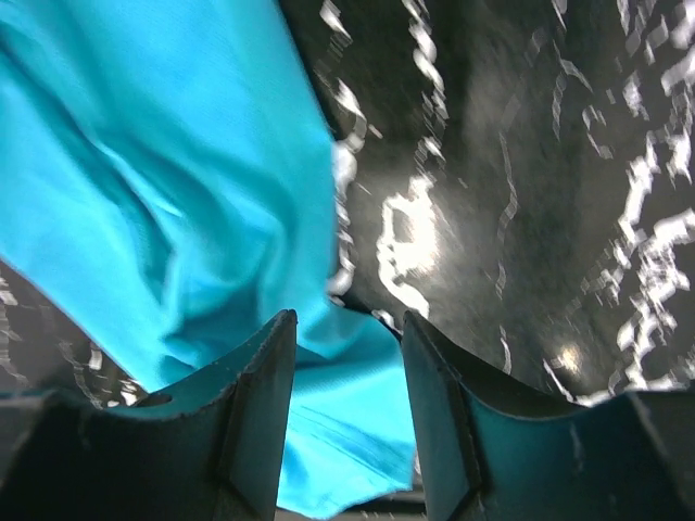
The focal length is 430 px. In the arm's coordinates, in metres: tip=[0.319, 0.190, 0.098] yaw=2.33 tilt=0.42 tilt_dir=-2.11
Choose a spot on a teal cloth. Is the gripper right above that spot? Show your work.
Teal cloth: pixel (167, 208)
Going straight down, the gripper lands at: (368, 228)
Error right in the picture ≈ -0.104 m
Error up in the picture ≈ 0.012 m
Picture right, in the arm's axes = (cos(yaw), sin(yaw)) = (cos(2.33), sin(2.33)) = (-0.688, 0.725)
Picture up, in the arm's axes = (-sin(yaw), cos(yaw)) = (-0.725, -0.688)
Move = error right × picture right + error up × picture up = -0.104 × (-0.688, 0.725) + 0.012 × (-0.725, -0.688) = (0.063, -0.084) m
Goal = tip + move = (0.319, 0.190) + (0.063, -0.084) = (0.382, 0.106) m
Length of the move = √(0.063² + (-0.084)²) = 0.105 m
Lined up (within 0.02 m)? 0.105 ≥ 0.02, so no
